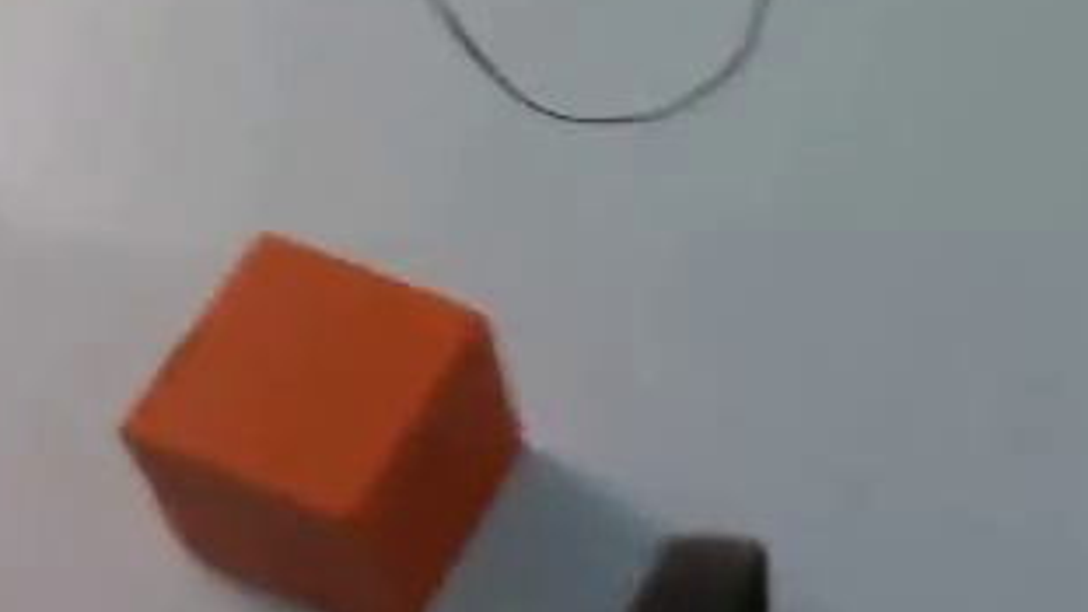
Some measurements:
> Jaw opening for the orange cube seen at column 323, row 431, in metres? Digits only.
0.070
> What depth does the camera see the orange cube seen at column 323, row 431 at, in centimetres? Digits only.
38.6
